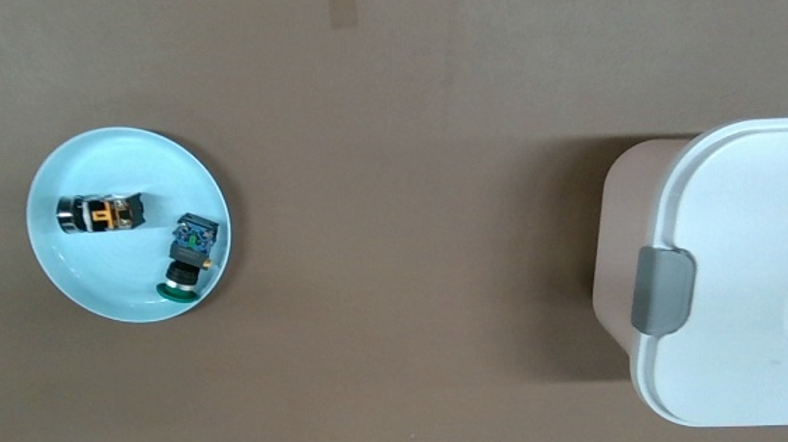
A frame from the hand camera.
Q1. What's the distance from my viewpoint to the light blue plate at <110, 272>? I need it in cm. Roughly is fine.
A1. 53 cm or so.

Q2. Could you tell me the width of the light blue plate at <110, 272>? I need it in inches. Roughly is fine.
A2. Approximately 7 in.

